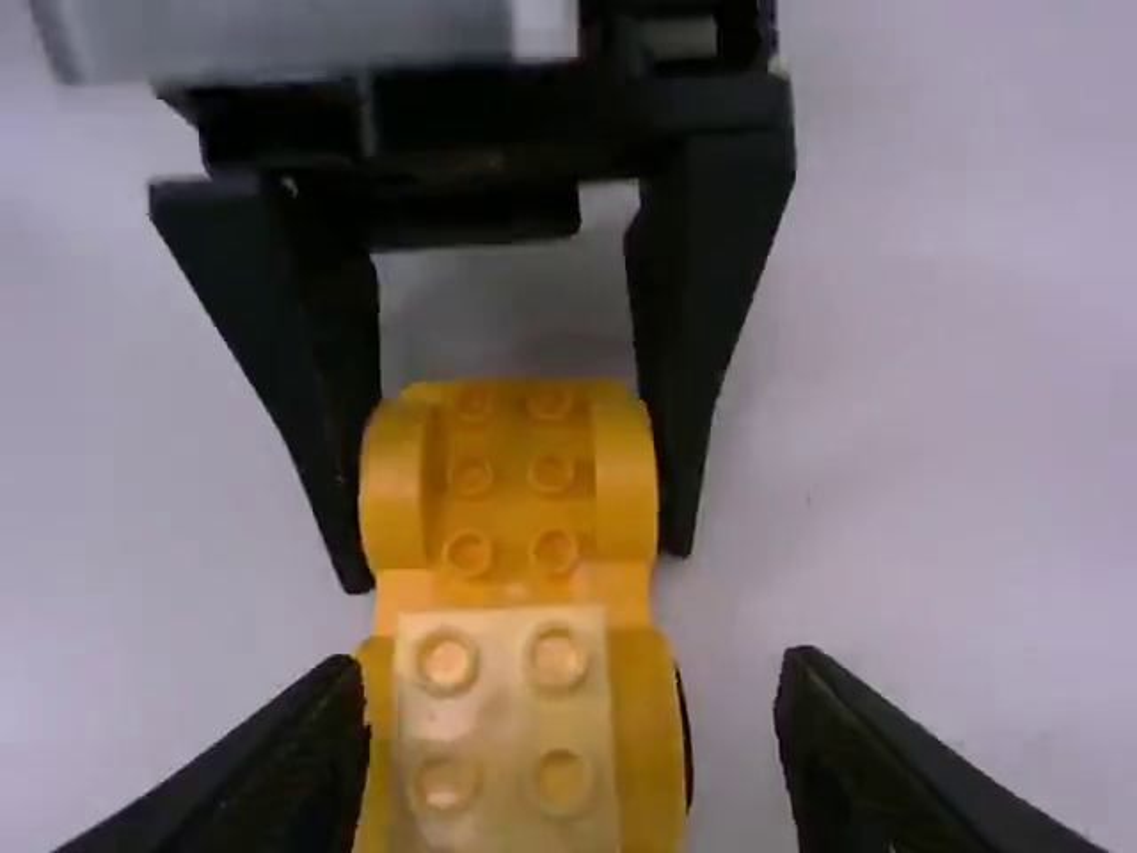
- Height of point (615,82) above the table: 8 centimeters
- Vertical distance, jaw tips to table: 5 centimeters
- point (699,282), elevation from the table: 6 centimeters
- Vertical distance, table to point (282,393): 5 centimeters
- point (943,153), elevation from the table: 0 centimeters
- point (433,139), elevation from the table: 8 centimeters
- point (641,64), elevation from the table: 8 centimeters
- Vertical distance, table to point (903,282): 0 centimeters
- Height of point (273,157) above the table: 8 centimeters
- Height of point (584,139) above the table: 8 centimeters
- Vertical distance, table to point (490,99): 8 centimeters
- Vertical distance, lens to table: 15 centimeters
